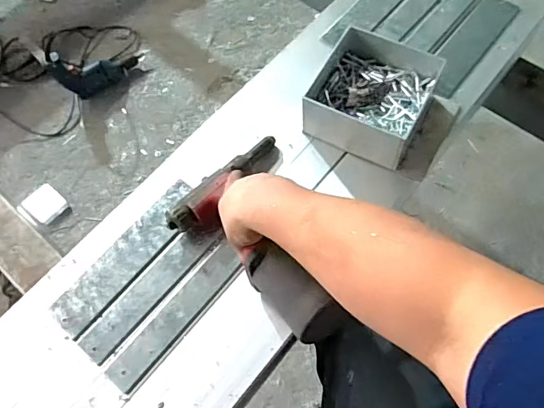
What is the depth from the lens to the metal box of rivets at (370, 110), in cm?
66.1
